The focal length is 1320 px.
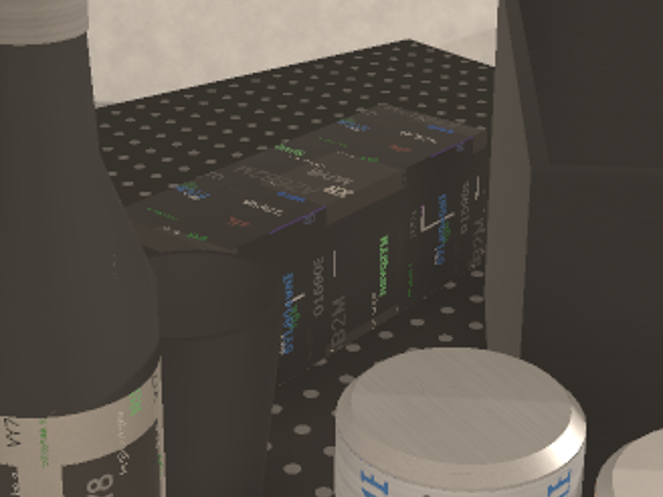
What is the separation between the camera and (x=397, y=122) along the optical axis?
69.0cm

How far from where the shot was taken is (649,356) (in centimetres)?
39.6

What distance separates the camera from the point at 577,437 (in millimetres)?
344

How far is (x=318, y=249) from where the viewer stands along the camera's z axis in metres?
0.593

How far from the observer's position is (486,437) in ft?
1.114

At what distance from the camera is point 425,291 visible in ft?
2.213

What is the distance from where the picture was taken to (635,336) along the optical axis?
1.292 ft
